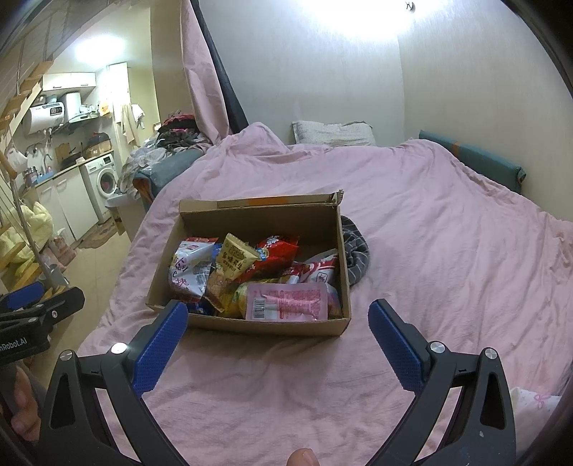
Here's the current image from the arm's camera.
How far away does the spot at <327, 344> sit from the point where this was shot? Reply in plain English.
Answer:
It's about 29 cm away.
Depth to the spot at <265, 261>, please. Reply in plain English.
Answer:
Close to 32 cm.
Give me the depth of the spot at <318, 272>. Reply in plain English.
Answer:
I'd estimate 30 cm.
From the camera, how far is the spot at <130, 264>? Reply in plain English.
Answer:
Roughly 45 cm.
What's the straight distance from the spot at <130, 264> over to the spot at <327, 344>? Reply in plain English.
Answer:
That's roughly 47 cm.
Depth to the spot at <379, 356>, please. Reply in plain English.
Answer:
Somewhere near 25 cm.
